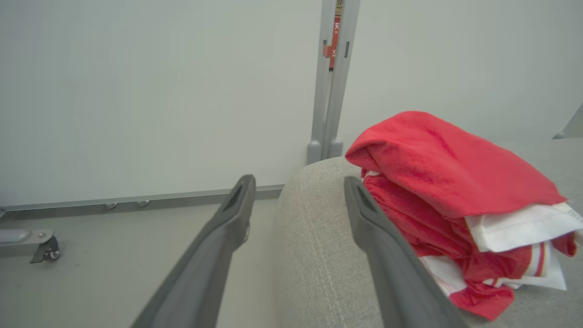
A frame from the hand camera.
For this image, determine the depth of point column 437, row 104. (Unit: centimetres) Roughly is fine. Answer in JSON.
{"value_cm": 66}

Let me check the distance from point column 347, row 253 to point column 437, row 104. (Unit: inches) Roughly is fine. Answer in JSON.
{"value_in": 25}

